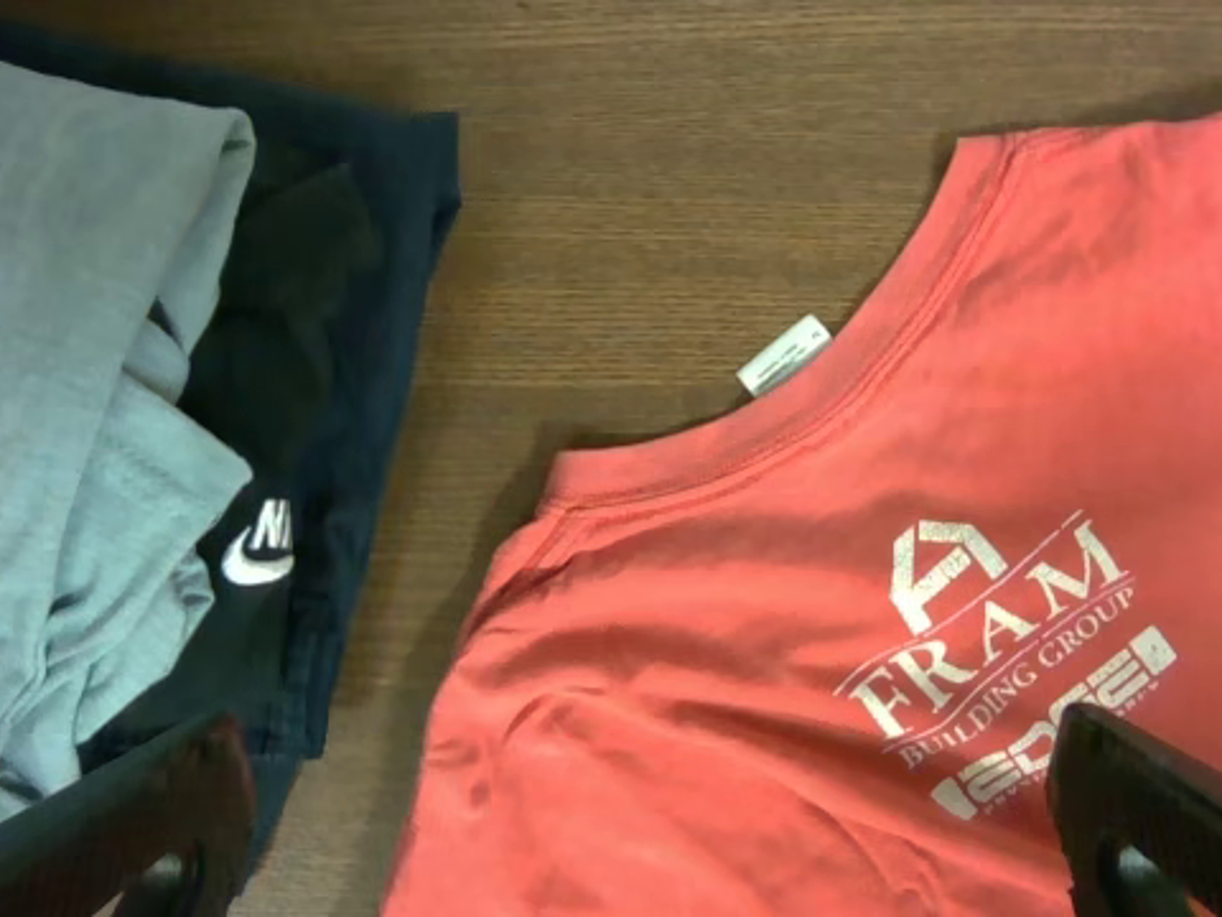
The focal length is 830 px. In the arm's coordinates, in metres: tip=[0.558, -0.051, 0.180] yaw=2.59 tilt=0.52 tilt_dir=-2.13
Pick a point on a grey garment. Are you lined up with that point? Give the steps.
Grey garment: at (39, 192)
Going straight down, the gripper lands at: (646, 593)
Offset right in the image: about -0.146 m
Offset up in the image: about 0.102 m
Image right, in the arm's axes = (cos(yaw), sin(yaw)) = (cos(2.59), sin(2.59)) = (-0.852, 0.524)
Image up, in the arm's axes = (-sin(yaw), cos(yaw)) = (-0.524, -0.852)
Move = offset right * image right + offset up * image up = -0.146 * (-0.852, 0.524) + 0.102 * (-0.524, -0.852) = (0.071, -0.163) m
Target = tip + move = (0.558, -0.051) + (0.071, -0.163) = (0.629, -0.214) m
Length of the move = sqrt(0.071^2 + (-0.163)^2) = 0.178 m
Lined up (within 0.02 m)? 0.178 >= 0.02, so no
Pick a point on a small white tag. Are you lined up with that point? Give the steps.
Small white tag: at (787, 355)
Going straight down, the gripper lands at: (646, 593)
Offset right in the image: about 0.048 m
Offset up in the image: about 0.081 m
Image right, in the arm's axes = (cos(yaw), sin(yaw)) = (cos(2.59), sin(2.59)) = (-0.852, 0.524)
Image up, in the arm's axes = (-sin(yaw), cos(yaw)) = (-0.524, -0.852)
Move = offset right * image right + offset up * image up = 0.048 * (-0.852, 0.524) + 0.081 * (-0.524, -0.852) = (-0.083, -0.044) m
Target = tip + move = (0.558, -0.051) + (-0.083, -0.044) = (0.475, -0.095) m
Length of the move = sqrt((-0.083)^2 + (-0.044)^2) = 0.094 m
Lined up (within 0.02 m)? 0.094 >= 0.02, so no
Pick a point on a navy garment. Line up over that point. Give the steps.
Navy garment: at (395, 149)
Going straight down, the gripper lands at: (646, 593)
Offset right in the image: about -0.075 m
Offset up in the image: about 0.132 m
Image right, in the arm's axes = (cos(yaw), sin(yaw)) = (cos(2.59), sin(2.59)) = (-0.852, 0.524)
Image up, in the arm's axes = (-sin(yaw), cos(yaw)) = (-0.524, -0.852)
Move = offset right * image right + offset up * image up = -0.075 * (-0.852, 0.524) + 0.132 * (-0.524, -0.852) = (-0.005, -0.152) m
Target = tip + move = (0.558, -0.051) + (-0.005, -0.152) = (0.553, -0.203) m
Length of the move = sqrt((-0.005)^2 + (-0.152)^2) = 0.152 m
Lined up already (within 0.02 m)? 0.152 >= 0.02, so no
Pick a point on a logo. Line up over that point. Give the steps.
Logo: at (250, 571)
Going straight down, the gripper lands at: (646, 593)
Offset right in the image: about -0.113 m
Offset up in the image: about 0.008 m
Image right, in the arm's axes = (cos(yaw), sin(yaw)) = (cos(2.59), sin(2.59)) = (-0.852, 0.524)
Image up, in the arm's axes = (-sin(yaw), cos(yaw)) = (-0.524, -0.852)
Move = offset right * image right + offset up * image up = -0.113 * (-0.852, 0.524) + 0.008 * (-0.524, -0.852) = (0.092, -0.066) m
Target = tip + move = (0.558, -0.051) + (0.092, -0.066) = (0.650, -0.117) m
Length of the move = sqrt(0.092^2 + (-0.066)^2) = 0.113 m
Lined up already (within 0.02 m)? 0.113 >= 0.02, so no
